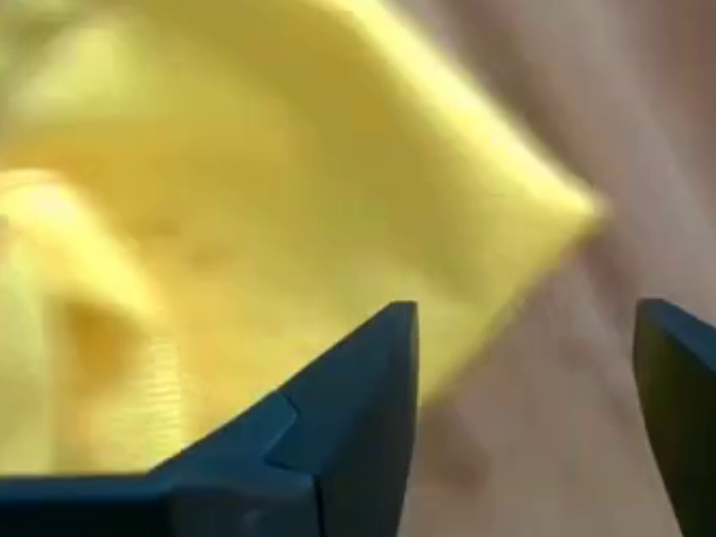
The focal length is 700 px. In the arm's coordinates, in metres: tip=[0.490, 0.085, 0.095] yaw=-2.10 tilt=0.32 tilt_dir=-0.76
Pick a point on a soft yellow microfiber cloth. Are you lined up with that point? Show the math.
Soft yellow microfiber cloth: pixel (181, 162)
Going straight down, the gripper lands at: (477, 264)
Offset right in the picture ≈ -0.078 m
Offset up in the picture ≈ 0.027 m
Picture right, in the arm's axes = (cos(yaw), sin(yaw)) = (cos(-2.10), sin(-2.10)) = (-0.505, -0.863)
Picture up, in the arm's axes = (-sin(yaw), cos(yaw)) = (0.863, -0.505)
Move = offset right × picture right + offset up × picture up = -0.078 × (-0.505, -0.863) + 0.027 × (0.863, -0.505) = (0.063, 0.054) m
New position = tip + move = (0.490, 0.085) + (0.063, 0.054) = (0.553, 0.139) m
Length of the move = √(0.063² + 0.054²) = 0.083 m
Lined up (within 0.02 m)? 0.083 ≥ 0.02, so no
